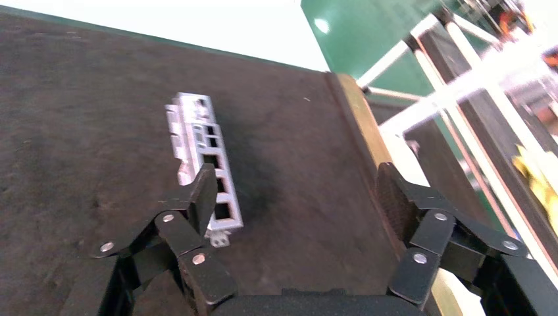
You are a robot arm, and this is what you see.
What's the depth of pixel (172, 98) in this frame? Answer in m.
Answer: Maybe 0.26 meters.
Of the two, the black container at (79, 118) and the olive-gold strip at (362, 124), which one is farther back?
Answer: The olive-gold strip, I'd say.
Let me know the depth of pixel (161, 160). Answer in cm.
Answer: About 23 centimeters.
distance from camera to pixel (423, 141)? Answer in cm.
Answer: It's 131 centimeters away.
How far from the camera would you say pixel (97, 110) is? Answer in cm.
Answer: The camera is 22 centimeters from pixel (97, 110).
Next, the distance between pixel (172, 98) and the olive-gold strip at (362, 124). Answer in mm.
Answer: My estimate is 251 millimeters.
